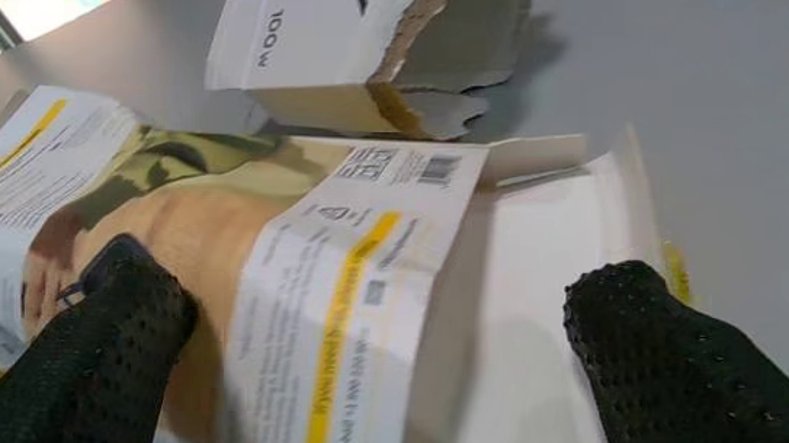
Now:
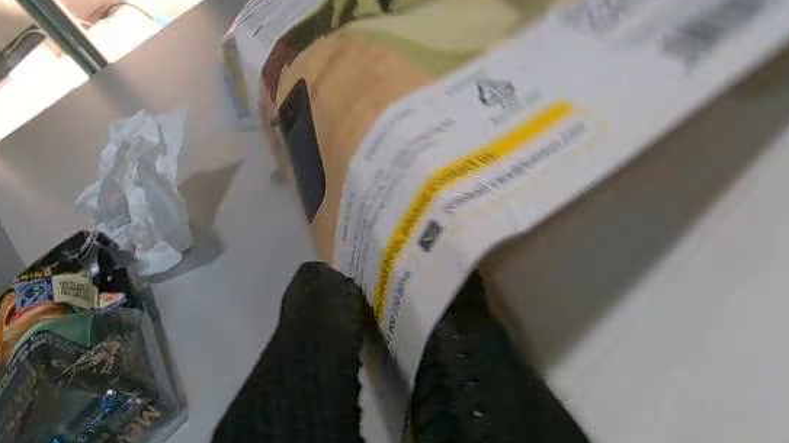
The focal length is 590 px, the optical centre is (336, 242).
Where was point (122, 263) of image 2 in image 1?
hidden
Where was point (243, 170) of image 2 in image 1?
hidden
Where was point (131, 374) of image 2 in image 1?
hidden
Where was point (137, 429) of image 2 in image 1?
hidden
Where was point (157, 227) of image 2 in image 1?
hidden
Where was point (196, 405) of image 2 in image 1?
hidden
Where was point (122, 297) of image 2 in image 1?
hidden
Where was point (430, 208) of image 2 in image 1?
moved
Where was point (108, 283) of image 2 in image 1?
hidden
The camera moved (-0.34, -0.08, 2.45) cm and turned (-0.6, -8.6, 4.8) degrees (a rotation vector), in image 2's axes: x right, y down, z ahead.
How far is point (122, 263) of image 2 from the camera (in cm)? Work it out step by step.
In image 1: hidden, so can't triangulate
Estimated depth ≈ 25.0 cm
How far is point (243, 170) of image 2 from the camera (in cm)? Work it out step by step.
In image 1: hidden, so can't triangulate
Estimated depth ≈ 27.3 cm
